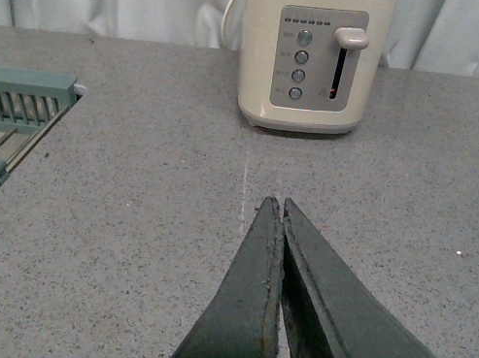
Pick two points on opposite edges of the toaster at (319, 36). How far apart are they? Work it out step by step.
Real size ≈ 14.5 cm
Edges: (241, 30), (383, 42)
Apparent size = √((383 − 241)² + (42 − 30)²) = 143 px
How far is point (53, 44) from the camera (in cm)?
65.9
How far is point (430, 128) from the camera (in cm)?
50.2
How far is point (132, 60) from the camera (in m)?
0.621
